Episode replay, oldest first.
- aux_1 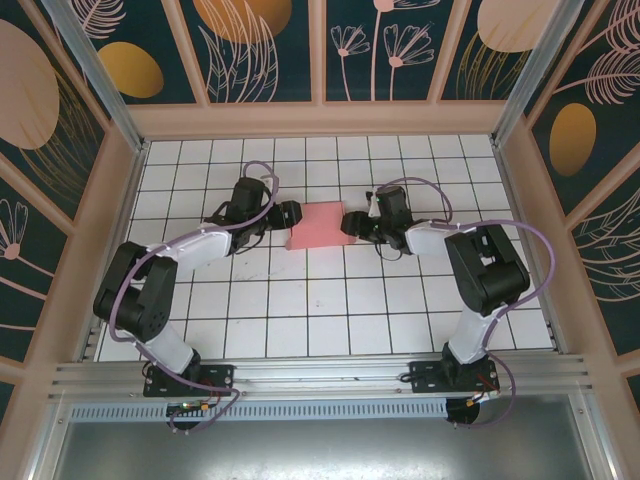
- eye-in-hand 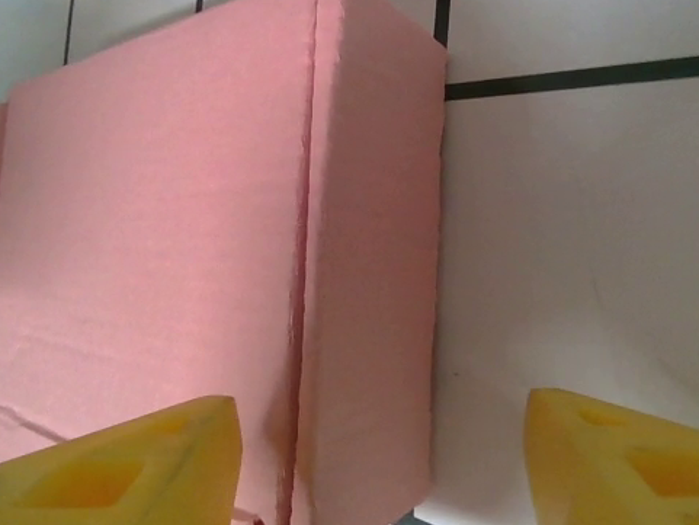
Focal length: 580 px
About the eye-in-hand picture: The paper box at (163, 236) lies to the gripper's left.
